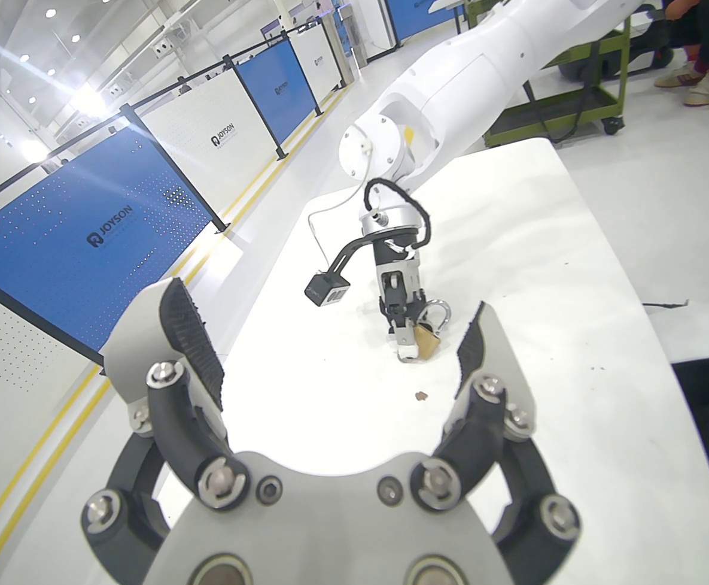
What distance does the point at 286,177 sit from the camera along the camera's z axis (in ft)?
9.623

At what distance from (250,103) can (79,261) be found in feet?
7.827

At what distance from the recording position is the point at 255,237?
225.8cm

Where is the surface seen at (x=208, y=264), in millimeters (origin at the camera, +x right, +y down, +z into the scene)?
(-1178, -227, 2230)

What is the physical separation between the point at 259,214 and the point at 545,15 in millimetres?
2546

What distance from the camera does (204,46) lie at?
3928 mm

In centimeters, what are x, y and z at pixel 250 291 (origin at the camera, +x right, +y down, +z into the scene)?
(-65.1, -0.4, 176.3)

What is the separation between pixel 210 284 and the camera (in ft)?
6.554

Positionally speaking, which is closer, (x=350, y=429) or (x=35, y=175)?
(x=350, y=429)

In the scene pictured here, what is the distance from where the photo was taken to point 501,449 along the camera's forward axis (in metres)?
0.072

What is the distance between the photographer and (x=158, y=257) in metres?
2.057

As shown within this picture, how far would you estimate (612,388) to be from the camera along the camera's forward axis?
0.903ft

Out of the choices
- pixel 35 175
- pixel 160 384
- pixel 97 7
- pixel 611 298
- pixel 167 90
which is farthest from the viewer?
pixel 97 7

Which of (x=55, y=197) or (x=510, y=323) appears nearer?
(x=510, y=323)

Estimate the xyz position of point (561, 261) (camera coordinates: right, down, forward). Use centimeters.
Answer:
(27.8, -4.1, 38.9)

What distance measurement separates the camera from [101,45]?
11.137 ft

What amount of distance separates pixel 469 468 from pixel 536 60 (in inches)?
15.19

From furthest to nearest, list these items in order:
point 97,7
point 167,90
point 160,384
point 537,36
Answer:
1. point 97,7
2. point 167,90
3. point 537,36
4. point 160,384

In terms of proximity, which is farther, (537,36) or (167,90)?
(167,90)

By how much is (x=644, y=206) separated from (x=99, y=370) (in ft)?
9.815

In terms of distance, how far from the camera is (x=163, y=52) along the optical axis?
12.310 feet

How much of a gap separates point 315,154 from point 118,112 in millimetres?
1796

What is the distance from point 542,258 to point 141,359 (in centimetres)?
46.4
